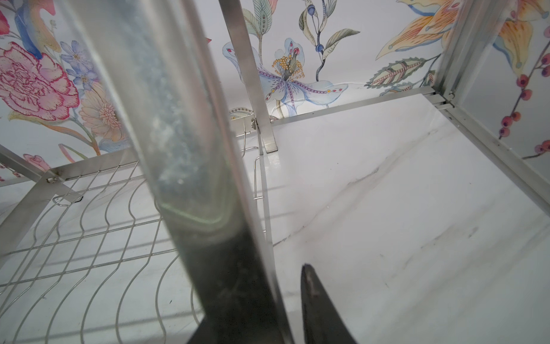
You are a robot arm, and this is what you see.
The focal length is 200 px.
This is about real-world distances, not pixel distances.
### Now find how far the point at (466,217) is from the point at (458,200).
2.0 cm

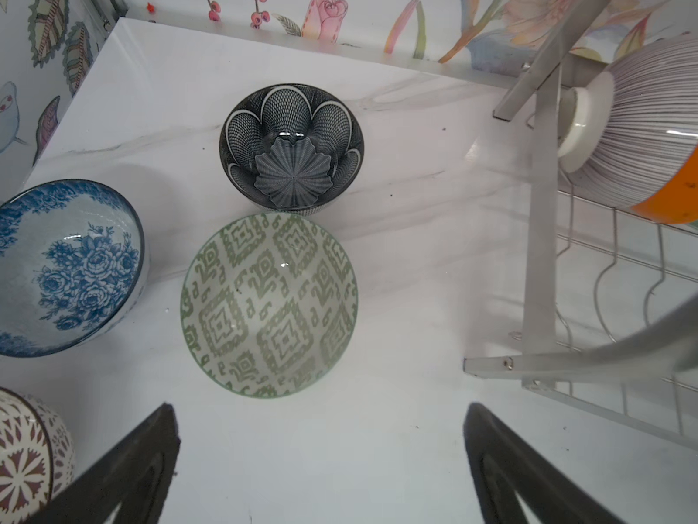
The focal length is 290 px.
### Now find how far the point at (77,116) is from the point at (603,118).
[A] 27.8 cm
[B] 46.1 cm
B

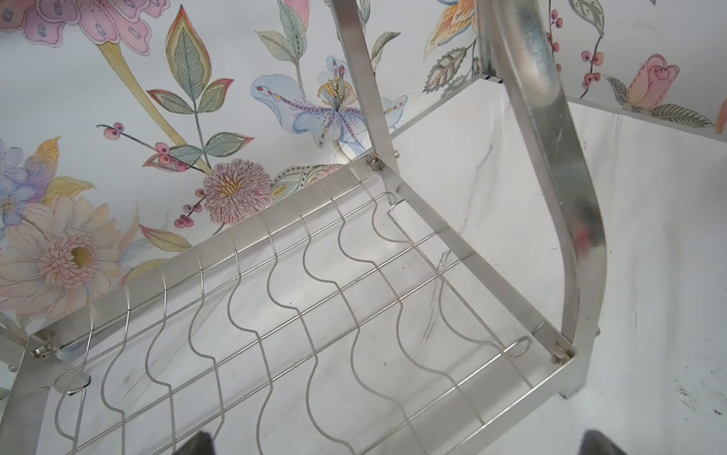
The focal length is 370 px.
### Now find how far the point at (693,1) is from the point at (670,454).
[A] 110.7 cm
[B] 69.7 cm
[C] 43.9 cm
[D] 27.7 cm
C

